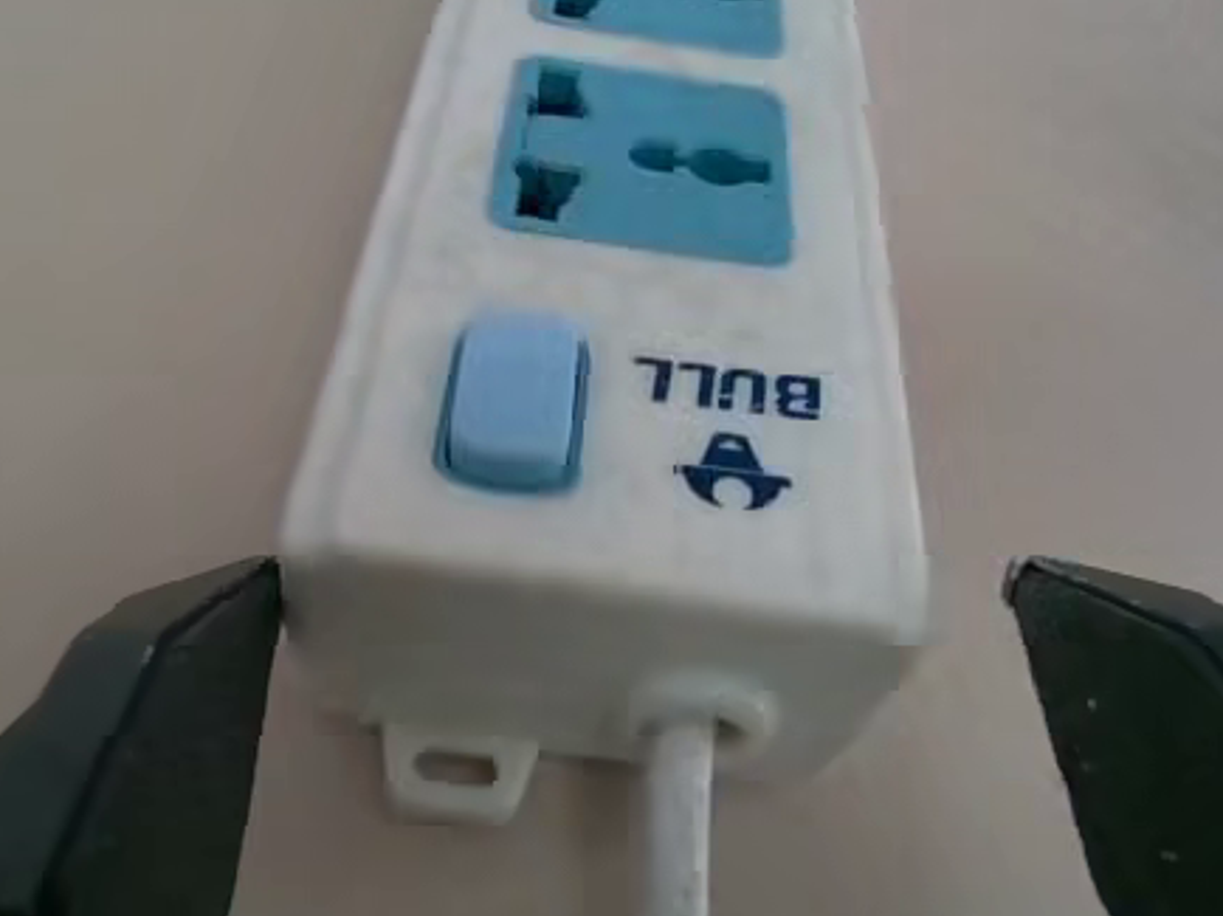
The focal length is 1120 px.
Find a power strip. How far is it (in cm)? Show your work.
Pixel: (610, 438)
Edge pixels: (281, 531), (911, 461)
Apparent size = √((911 − 281)² + (531 − 461)²) = 634 px
Physical size ≈ 5.7 cm
Depth = focal length × physical size ÷ apparent size = 1120 × 5.7 ÷ 634 = 10.1 cm
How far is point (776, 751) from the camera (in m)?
0.11
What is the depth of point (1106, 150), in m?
0.22
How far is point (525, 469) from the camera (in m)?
0.09
